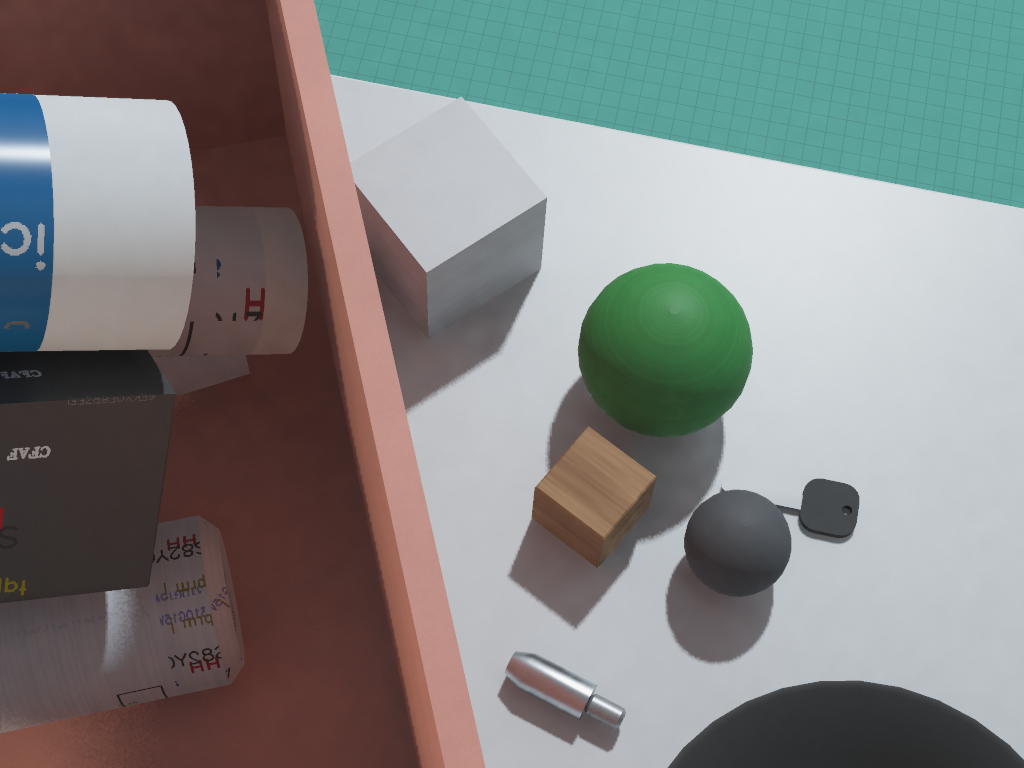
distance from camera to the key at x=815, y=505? 27.7 inches
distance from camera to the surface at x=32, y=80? 27.4 inches
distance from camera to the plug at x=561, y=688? 26.0 inches
